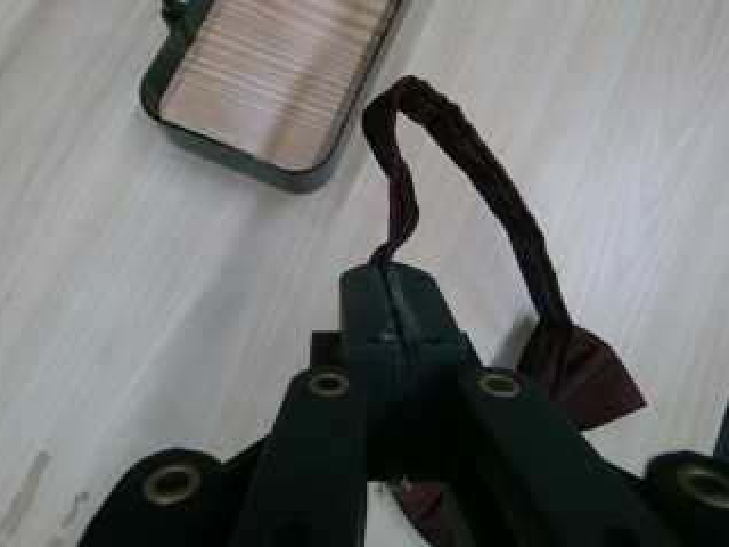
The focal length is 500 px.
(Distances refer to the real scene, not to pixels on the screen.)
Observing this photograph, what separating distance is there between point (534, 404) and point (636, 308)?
8.50 inches

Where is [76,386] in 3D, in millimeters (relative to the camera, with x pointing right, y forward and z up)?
(-139, 230, -54)

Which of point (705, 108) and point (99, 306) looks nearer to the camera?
point (99, 306)

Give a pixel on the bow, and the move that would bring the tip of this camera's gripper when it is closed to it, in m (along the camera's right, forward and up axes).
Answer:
(586, 377), offset (0.097, 0.117, -0.040)

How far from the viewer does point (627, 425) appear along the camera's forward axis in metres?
0.244

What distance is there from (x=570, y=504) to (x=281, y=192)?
22.2 centimetres

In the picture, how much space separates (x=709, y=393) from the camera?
25.0 cm

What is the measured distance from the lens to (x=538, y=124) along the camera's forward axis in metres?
0.270

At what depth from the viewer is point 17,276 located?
23.8 centimetres

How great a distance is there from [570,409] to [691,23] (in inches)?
9.03

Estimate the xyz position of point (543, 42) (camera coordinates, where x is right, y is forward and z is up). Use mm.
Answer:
(99, 280, 129)

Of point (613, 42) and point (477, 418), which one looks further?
point (613, 42)

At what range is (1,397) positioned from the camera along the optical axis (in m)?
0.227

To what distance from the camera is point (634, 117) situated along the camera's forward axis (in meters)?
0.274

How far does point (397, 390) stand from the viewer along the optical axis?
0.083 metres

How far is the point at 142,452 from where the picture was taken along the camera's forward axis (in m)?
0.227

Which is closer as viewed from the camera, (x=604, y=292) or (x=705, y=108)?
(x=604, y=292)

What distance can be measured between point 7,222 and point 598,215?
0.304 metres
